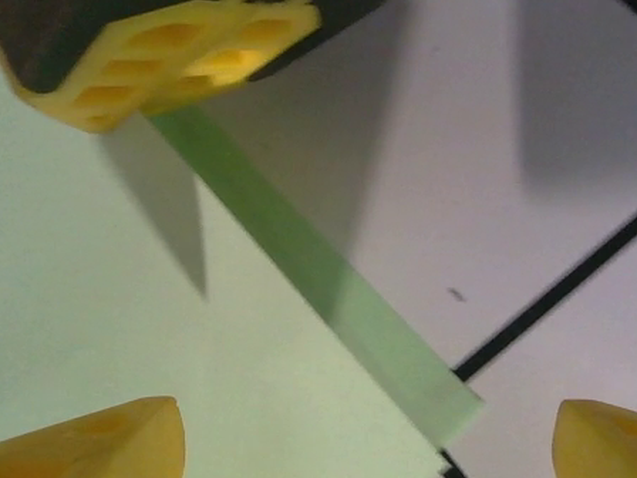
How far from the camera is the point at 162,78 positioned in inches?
3.78

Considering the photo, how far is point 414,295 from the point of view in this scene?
12.4 centimetres

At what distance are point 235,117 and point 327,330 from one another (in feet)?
0.193

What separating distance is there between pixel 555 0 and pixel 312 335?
9.7 centimetres

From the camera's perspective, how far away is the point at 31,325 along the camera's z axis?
0.148 metres

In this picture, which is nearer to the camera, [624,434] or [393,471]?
[624,434]

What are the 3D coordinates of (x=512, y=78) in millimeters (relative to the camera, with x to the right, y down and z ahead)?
(45, -37, 127)

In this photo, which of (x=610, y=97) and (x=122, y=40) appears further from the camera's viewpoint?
(x=610, y=97)

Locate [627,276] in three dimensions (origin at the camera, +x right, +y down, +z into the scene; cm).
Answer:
(6.5, 0.8, 11.3)

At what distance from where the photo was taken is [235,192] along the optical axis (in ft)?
0.460

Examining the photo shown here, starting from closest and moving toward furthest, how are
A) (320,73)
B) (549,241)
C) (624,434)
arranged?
(624,434) → (549,241) → (320,73)

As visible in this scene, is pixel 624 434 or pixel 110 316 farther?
pixel 110 316

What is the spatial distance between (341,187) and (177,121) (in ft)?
0.159

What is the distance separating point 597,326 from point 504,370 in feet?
0.070

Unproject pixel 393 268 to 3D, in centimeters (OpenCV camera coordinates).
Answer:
(1.7, 0.7, 12.6)

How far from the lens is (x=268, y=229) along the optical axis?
0.136 metres

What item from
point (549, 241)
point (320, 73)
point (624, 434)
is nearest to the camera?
point (624, 434)

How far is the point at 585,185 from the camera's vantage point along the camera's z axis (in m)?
0.118

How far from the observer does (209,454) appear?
0.426ft

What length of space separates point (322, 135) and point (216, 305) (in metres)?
0.048

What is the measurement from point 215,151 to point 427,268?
6.1 centimetres

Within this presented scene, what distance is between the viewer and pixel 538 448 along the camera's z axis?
11.2cm

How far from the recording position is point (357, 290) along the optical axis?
0.418 ft
